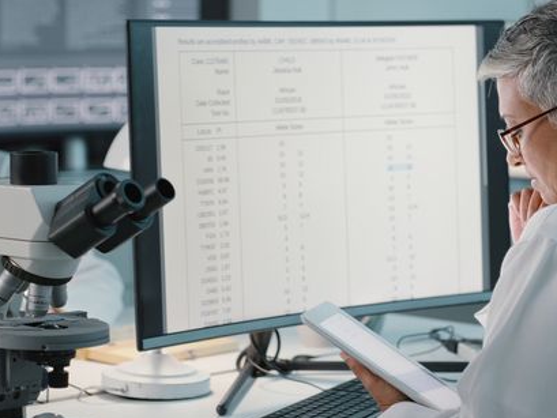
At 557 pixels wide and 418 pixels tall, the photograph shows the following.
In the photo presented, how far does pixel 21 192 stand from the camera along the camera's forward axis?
4.62ft

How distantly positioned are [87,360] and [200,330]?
0.34 meters

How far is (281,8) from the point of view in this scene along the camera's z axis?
3.45 metres

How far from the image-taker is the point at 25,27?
3.83 m

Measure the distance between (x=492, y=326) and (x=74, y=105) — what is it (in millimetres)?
2755

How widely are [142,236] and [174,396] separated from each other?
237mm

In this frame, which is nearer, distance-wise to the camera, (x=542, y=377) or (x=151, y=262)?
(x=542, y=377)

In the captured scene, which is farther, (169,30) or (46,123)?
(46,123)

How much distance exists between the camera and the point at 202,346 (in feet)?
6.59

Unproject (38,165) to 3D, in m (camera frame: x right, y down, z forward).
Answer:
(-0.25, -0.04, 1.43)

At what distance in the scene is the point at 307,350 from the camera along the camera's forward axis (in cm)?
204

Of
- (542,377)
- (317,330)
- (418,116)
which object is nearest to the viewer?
(542,377)

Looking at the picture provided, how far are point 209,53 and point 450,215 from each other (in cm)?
43

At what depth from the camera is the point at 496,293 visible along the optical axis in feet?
4.41

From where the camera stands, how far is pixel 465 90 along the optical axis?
191cm

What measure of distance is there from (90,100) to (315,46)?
88.2 inches

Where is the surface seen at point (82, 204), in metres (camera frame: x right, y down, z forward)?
(-0.19, 0.00, 1.35)

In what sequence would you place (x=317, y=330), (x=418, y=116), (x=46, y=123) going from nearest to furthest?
(x=317, y=330) → (x=418, y=116) → (x=46, y=123)

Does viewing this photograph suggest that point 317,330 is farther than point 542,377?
Yes

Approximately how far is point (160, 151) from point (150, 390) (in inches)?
12.3

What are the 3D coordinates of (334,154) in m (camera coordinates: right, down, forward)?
(0.07, -0.07, 1.81)

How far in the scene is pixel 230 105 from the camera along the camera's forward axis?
173 cm

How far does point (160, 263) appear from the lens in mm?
1668
